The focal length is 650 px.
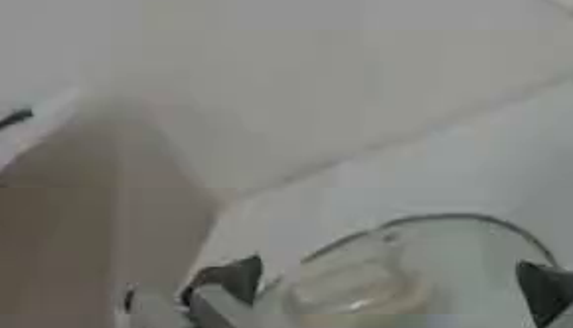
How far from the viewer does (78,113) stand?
843mm

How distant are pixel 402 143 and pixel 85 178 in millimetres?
411

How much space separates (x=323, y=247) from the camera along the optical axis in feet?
2.006

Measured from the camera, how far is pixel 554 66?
679 millimetres

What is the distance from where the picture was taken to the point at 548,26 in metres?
0.665

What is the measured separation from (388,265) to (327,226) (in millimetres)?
209

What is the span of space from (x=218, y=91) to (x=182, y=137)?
0.253ft

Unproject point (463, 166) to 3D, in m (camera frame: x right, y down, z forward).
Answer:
(0.174, 0.003, 0.628)

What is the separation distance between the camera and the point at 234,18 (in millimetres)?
748

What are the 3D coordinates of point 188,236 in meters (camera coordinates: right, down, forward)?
(-0.122, 0.091, 0.868)

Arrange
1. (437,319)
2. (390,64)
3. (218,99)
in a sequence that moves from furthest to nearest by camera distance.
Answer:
(218,99), (390,64), (437,319)

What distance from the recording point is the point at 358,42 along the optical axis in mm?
722

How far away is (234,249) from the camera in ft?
2.297

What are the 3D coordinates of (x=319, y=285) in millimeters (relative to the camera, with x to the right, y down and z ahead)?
(24, 83, 458)

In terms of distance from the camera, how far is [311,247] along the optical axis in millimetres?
624

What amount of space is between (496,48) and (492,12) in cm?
3.9

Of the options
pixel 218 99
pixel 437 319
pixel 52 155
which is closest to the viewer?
pixel 437 319

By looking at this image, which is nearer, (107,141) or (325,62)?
(325,62)

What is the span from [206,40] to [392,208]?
30.5 cm

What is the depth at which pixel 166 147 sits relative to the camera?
32.68 inches

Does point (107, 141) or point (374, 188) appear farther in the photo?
point (107, 141)
